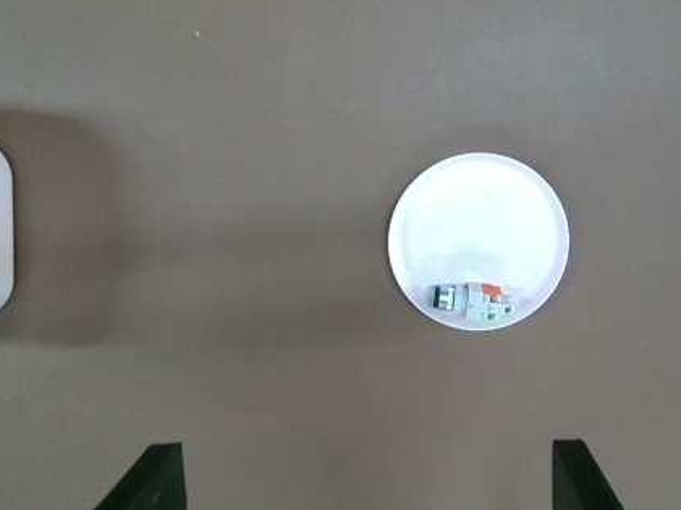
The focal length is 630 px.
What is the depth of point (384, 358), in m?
0.683
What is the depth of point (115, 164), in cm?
65.9
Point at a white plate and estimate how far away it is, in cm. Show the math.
Position in the image: (477, 242)
Edges: (389, 242), (570, 242)
Apparent size = 570 − 389 = 181 px
Actual size ≈ 18.7 cm
Distance from the camera = focal length × actual size / apparent size = 630 × 18.7 / 181 = 65.1 cm
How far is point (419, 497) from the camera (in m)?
0.706
